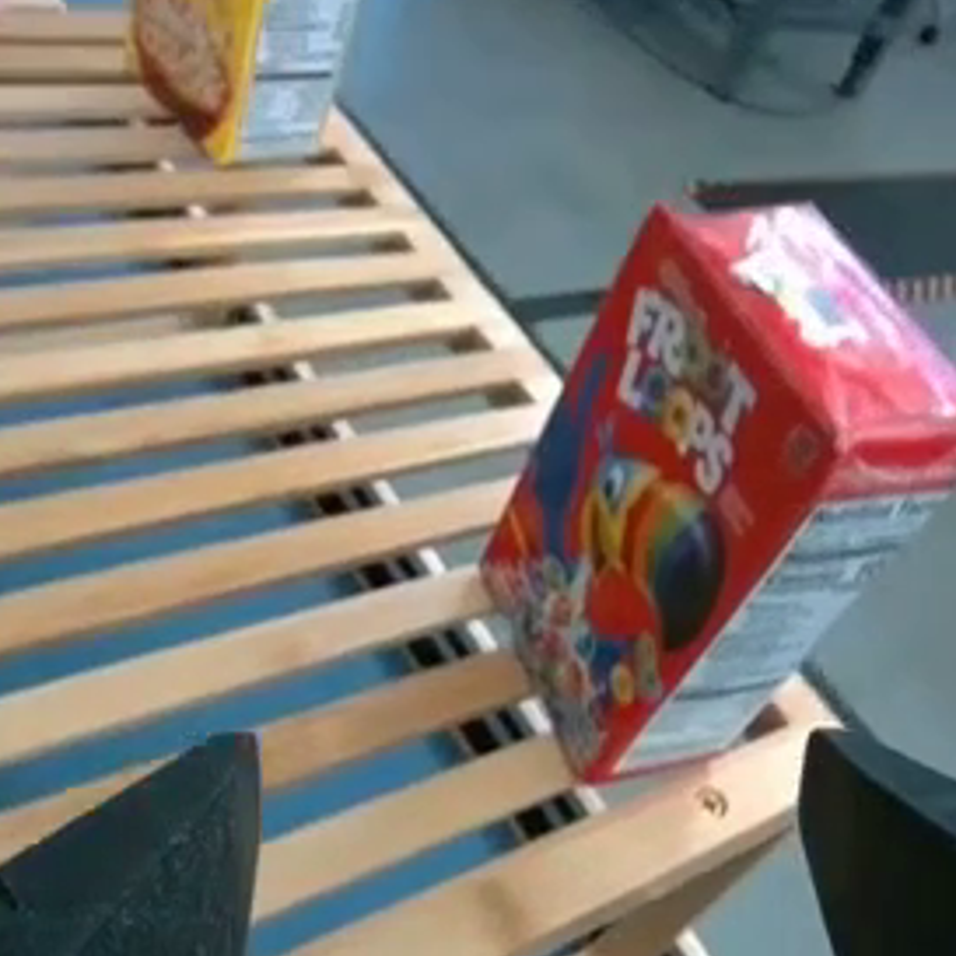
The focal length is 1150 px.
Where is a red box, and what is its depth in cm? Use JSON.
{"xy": [719, 478], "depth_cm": 22.4}
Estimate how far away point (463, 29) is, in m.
2.892
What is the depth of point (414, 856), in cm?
26.2
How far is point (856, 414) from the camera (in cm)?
19.9
